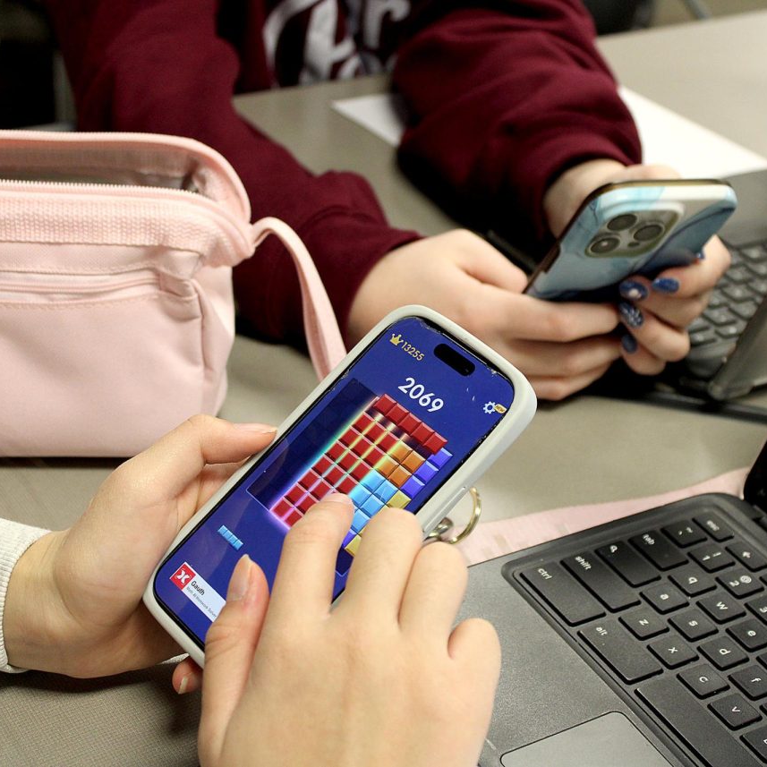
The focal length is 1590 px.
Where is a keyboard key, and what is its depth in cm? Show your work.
Position in the image: (620, 652)
Endpoints: (586, 627), (653, 675)
Apparent size = √((653 − 586)² + (675 − 627)²) = 82 px
True size ≈ 2.9 cm
Depth = focal length × true size / apparent size = 1590 × 2.9 / 82 = 56.2 cm
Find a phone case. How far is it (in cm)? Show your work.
Position in the image: (436, 499)
Endpoints: (143, 596), (514, 368)
Apparent size = √((514 − 143)² + (596 − 368)²) = 435 px
True size ≈ 15.2 cm
Depth = focal length × true size / apparent size = 1590 × 15.2 / 435 = 55.6 cm
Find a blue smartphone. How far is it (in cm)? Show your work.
Position in the image: (353, 451)
Endpoints: (149, 606), (498, 354)
Apparent size = √((498 − 149)² + (606 − 354)²) = 430 px
True size ≈ 15.2 cm
Depth = focal length × true size / apparent size = 1590 × 15.2 / 430 = 56.2 cm
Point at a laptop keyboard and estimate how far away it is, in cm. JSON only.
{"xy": [741, 290], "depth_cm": 76.6}
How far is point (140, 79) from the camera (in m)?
0.79
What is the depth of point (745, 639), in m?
0.57
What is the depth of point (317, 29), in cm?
97.6
